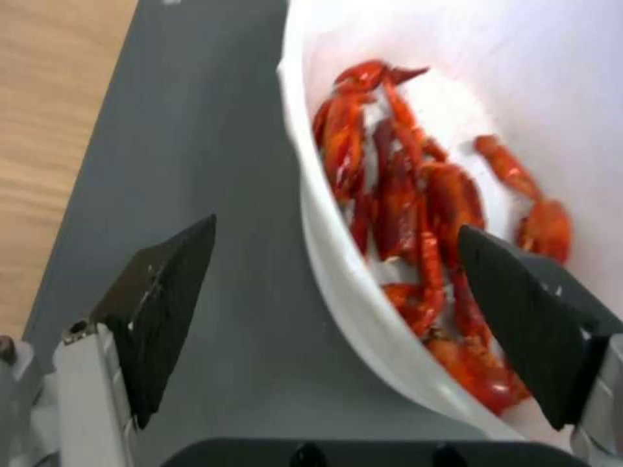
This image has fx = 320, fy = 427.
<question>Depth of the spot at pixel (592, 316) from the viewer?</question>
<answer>Roughly 2.9 in</answer>
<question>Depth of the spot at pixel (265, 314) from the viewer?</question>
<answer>Roughly 7.7 in</answer>
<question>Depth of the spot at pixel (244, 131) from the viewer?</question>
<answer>Roughly 9.0 in</answer>
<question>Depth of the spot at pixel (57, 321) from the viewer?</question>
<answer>Roughly 6.7 in</answer>
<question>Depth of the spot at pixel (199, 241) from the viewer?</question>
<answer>Roughly 4.5 in</answer>
